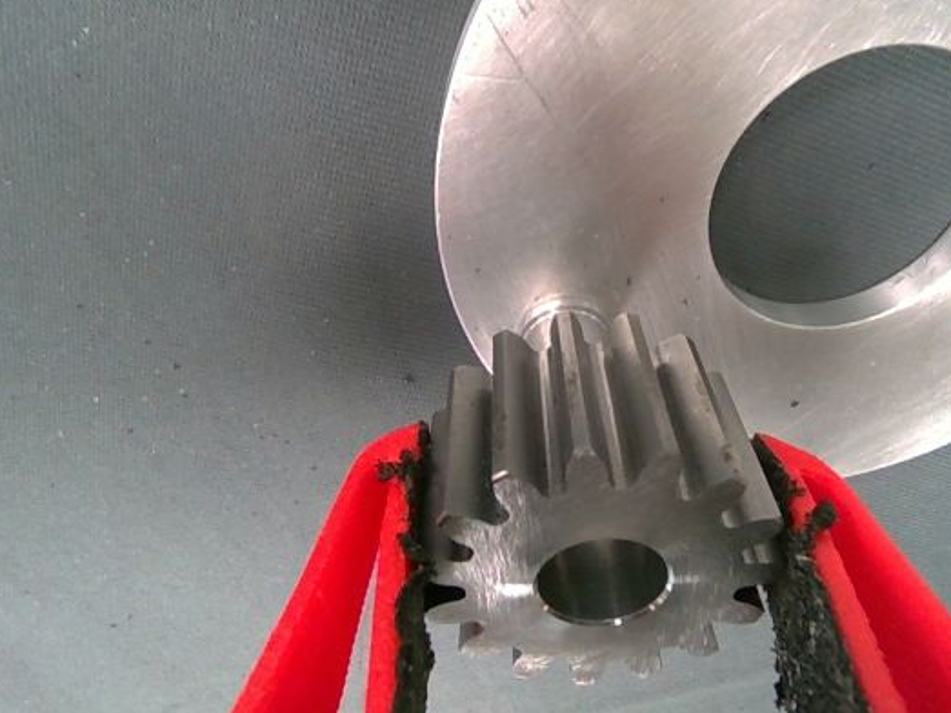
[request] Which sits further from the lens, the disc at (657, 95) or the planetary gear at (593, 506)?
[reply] disc
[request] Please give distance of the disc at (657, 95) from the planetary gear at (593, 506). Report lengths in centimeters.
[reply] 6.0
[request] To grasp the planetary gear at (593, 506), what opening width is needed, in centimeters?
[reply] 3.8
